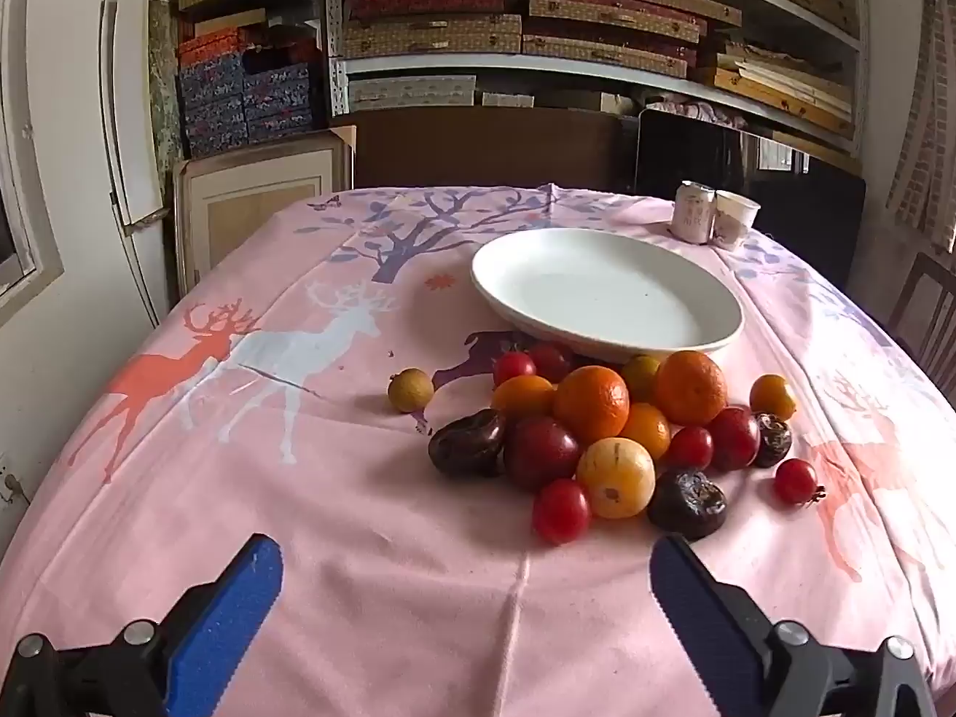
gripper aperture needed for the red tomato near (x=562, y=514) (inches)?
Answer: 1.1 in
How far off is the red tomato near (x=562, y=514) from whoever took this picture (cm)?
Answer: 20.5 cm
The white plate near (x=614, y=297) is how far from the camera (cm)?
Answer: 41.3 cm
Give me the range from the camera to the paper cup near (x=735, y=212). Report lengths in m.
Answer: 0.535 m
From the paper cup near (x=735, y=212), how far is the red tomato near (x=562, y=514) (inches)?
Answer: 23.7 in
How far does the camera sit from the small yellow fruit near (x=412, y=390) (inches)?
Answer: 11.1 in
